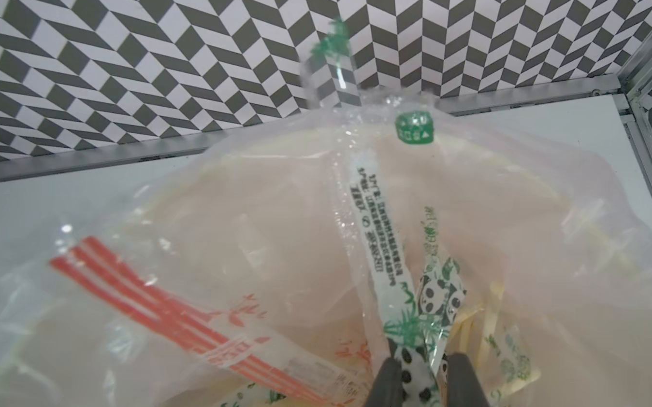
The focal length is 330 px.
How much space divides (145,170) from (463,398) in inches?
21.32

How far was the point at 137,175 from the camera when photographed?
53.0 centimetres

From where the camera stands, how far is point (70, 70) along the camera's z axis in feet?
1.326

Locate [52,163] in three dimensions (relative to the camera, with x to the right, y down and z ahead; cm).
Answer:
(-36.2, -5.3, 54.6)

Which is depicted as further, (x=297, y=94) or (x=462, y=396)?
(x=297, y=94)

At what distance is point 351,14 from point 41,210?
0.500 m

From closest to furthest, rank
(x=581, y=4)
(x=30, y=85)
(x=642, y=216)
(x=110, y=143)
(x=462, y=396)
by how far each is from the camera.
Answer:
(x=462, y=396), (x=581, y=4), (x=642, y=216), (x=30, y=85), (x=110, y=143)

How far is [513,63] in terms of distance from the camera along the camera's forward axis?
37.8 cm

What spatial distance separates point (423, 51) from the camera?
362 millimetres

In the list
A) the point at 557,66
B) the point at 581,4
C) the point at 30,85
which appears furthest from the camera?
the point at 30,85

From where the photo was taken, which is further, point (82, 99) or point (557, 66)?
point (82, 99)

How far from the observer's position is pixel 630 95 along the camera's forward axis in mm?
388

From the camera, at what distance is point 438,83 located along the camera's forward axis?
409mm

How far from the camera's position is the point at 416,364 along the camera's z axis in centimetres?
9.4

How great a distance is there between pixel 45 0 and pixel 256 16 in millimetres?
164

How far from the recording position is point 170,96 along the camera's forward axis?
0.439m

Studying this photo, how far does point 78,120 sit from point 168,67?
0.162m

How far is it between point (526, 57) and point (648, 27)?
0.157 m

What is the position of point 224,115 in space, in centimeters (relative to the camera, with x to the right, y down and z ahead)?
(-12.7, -11.0, 46.7)

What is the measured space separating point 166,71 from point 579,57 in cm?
51.2

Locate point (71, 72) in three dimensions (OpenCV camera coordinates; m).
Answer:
(-0.255, -0.129, 0.406)

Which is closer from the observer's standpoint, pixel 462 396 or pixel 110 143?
pixel 462 396

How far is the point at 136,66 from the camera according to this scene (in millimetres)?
397
